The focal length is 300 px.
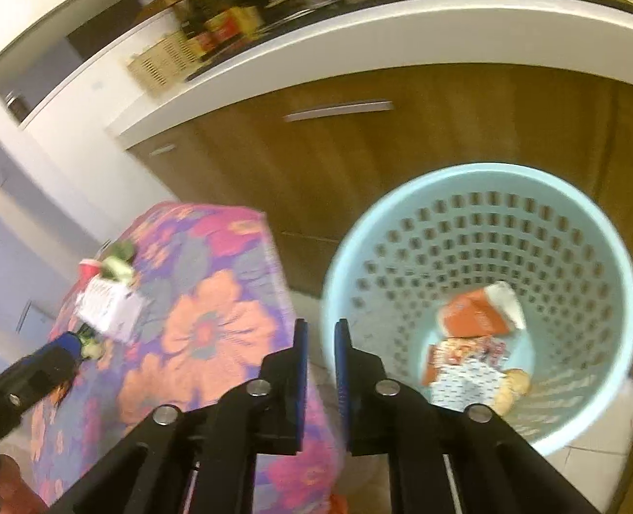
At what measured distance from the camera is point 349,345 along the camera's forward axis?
0.103m

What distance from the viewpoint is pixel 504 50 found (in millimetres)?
156

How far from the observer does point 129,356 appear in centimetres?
24.8

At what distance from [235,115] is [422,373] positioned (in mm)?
465

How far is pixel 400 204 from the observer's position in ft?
0.944

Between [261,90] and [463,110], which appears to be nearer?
[463,110]

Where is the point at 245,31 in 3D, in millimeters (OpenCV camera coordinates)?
(-239, -752, 775)

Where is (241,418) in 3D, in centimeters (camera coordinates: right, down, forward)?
(-1.9, 4.0, 6.5)

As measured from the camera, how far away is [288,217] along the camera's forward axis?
620mm

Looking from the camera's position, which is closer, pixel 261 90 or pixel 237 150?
pixel 261 90

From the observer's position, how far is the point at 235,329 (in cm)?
20.7

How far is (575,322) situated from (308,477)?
29.4cm

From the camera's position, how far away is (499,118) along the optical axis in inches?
8.90

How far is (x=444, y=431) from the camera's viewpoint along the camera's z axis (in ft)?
0.215

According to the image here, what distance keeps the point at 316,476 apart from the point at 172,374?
13.6cm

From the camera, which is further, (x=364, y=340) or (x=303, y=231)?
(x=303, y=231)

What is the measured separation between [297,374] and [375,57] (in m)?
0.265

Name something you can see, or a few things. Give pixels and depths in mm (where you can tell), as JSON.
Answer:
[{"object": "yellowish food scrap", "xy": [513, 387], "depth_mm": 302}, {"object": "colourful printed wrapper", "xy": [464, 353], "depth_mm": 345}, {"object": "brown wooden cabinet fronts", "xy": [372, 161], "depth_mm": 372}, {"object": "pale blue perforated plastic basket", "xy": [605, 254]}]
